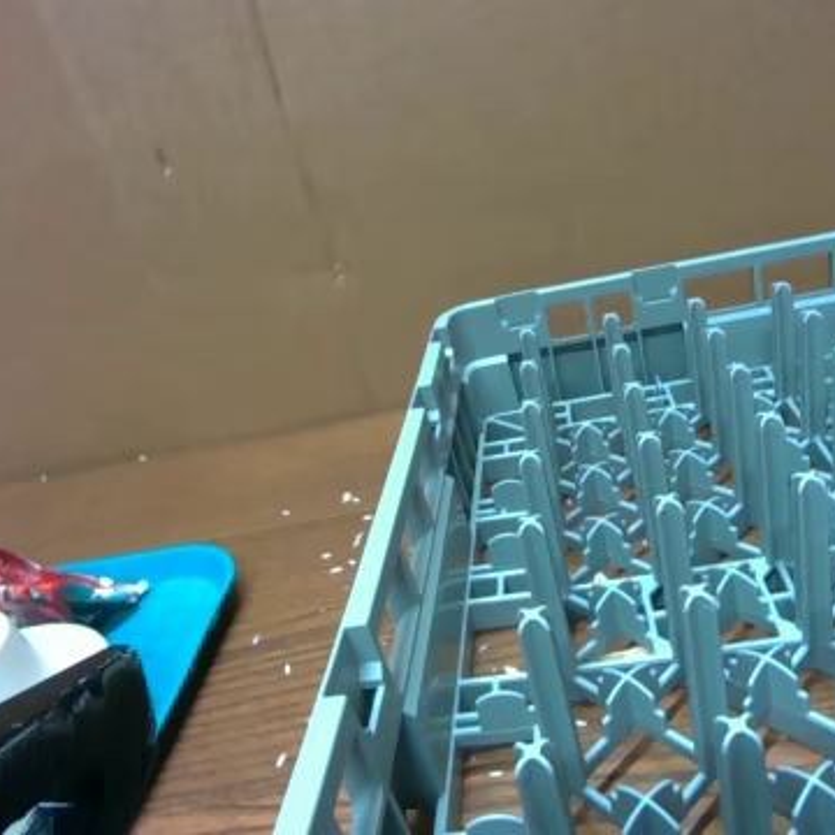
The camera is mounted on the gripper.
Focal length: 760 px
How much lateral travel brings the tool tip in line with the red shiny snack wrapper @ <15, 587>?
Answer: The lateral offset of the red shiny snack wrapper @ <15, 587> from the gripper fingertips is 11.0 in left.
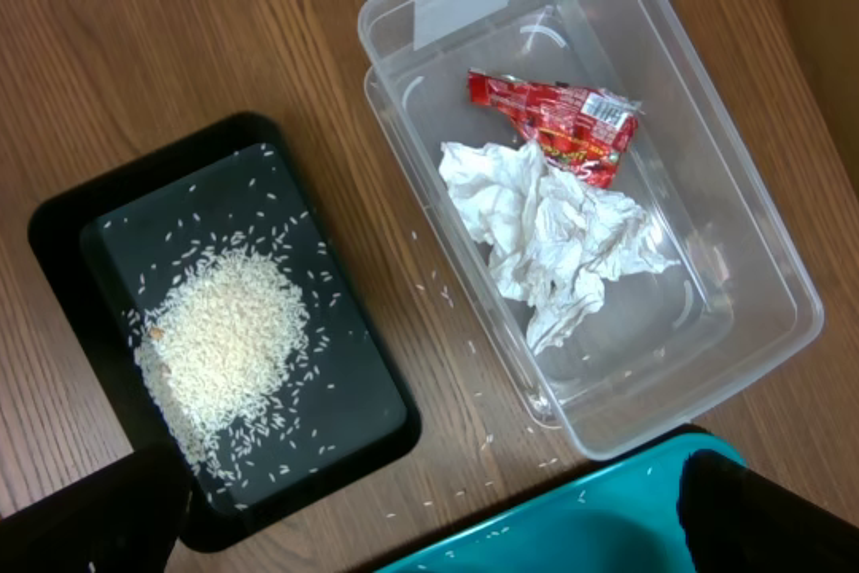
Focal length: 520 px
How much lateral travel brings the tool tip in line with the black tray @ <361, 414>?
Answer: The lateral offset of the black tray @ <361, 414> from the gripper fingertips is 2.3 in left.
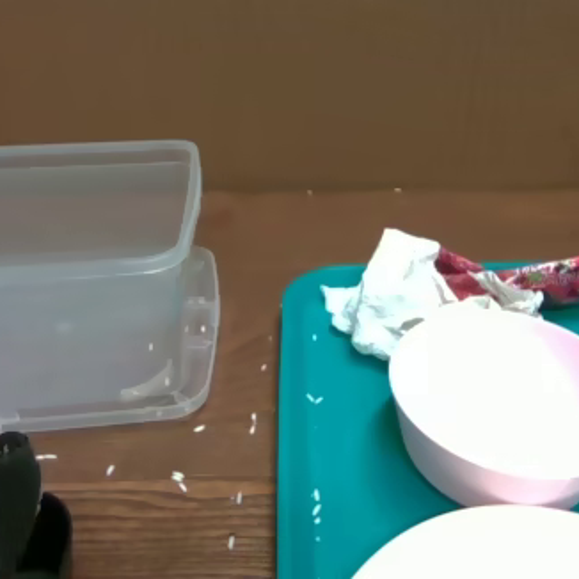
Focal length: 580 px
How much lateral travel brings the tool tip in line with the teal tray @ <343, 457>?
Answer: The lateral offset of the teal tray @ <343, 457> from the gripper fingertips is 0.6 in right.
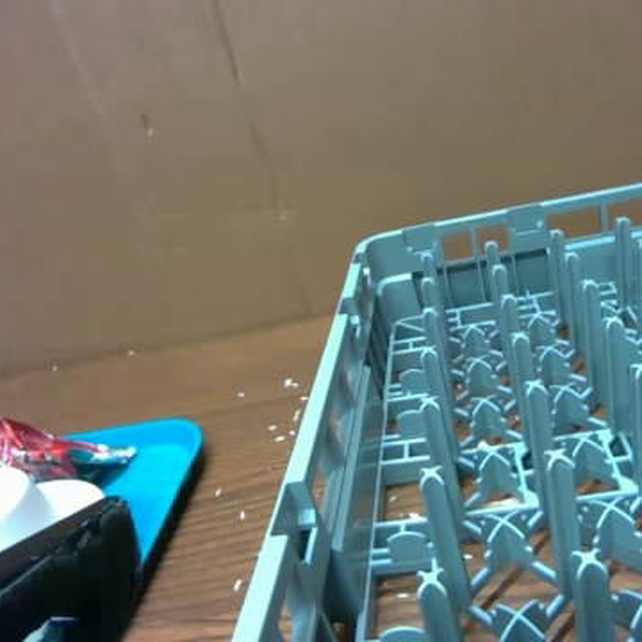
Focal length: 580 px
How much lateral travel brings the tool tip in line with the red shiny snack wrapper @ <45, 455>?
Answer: The lateral offset of the red shiny snack wrapper @ <45, 455> from the gripper fingertips is 10.6 in left.
